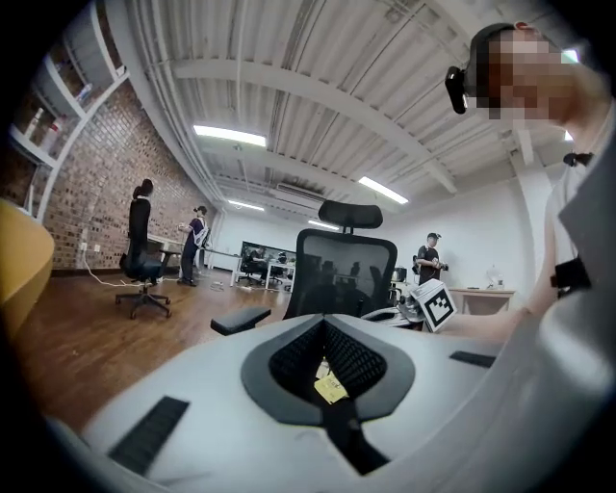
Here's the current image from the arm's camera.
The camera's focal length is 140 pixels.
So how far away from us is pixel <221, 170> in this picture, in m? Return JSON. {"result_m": 3.29}
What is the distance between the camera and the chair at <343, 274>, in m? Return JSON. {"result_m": 0.68}
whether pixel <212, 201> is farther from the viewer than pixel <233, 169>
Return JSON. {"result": true}
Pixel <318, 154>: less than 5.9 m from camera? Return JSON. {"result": true}
